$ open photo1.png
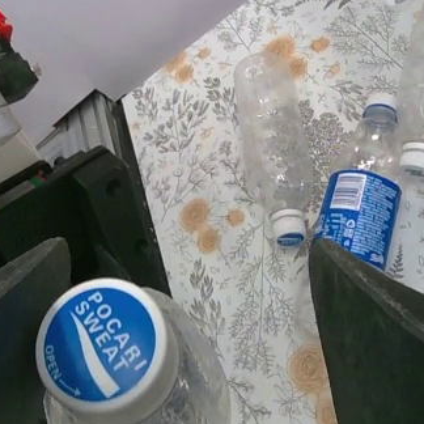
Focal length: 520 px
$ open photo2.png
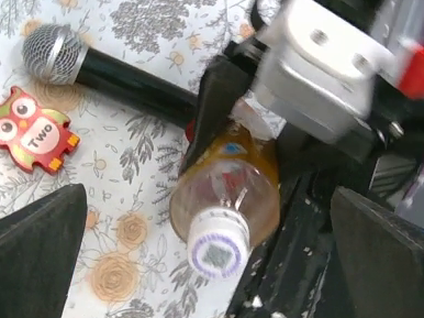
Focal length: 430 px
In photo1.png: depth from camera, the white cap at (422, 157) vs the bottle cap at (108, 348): farther
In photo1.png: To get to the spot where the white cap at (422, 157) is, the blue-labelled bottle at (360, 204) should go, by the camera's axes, 4.8 cm to the right, 3.8 cm up and 0.6 cm back.
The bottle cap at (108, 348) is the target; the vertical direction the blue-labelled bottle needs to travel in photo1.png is down.
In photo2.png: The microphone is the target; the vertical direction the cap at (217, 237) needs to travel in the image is up.
